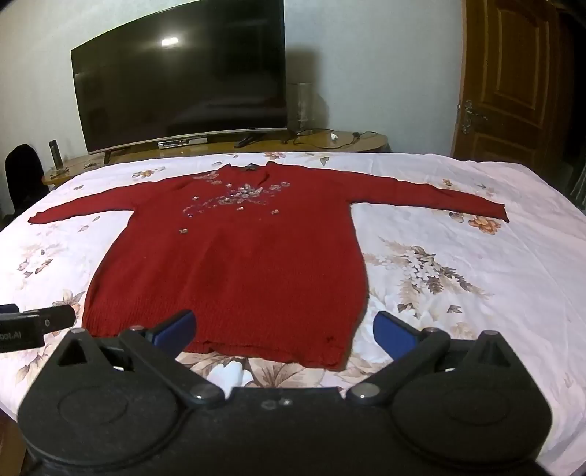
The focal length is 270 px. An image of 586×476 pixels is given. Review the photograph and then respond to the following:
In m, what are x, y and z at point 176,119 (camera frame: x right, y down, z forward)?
(-0.552, -0.650, 1.161)

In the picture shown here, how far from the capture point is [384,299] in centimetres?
32.0

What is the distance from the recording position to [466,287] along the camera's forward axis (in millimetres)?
326

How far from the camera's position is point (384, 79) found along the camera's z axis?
3.878 ft

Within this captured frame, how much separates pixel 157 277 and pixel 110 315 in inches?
3.48

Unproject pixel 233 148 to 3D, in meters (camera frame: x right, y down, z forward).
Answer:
(-0.244, -0.459, 1.157)

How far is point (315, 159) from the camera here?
29.22 inches

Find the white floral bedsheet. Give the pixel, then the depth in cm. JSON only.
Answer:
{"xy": [457, 293], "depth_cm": 31.9}

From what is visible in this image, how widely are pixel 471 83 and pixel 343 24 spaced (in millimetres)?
750

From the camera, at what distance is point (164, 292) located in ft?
1.057

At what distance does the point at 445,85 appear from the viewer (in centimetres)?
112.6

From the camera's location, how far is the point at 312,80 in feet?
4.055

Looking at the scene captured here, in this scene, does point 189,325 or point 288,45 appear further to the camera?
point 288,45

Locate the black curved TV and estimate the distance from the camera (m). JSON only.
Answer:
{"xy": [182, 84], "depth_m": 1.053}

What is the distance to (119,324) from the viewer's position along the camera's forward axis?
0.904ft

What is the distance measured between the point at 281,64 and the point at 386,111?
650 mm

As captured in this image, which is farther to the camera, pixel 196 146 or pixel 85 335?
pixel 196 146

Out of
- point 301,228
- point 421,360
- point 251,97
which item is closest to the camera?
point 421,360

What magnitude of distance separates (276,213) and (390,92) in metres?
1.232
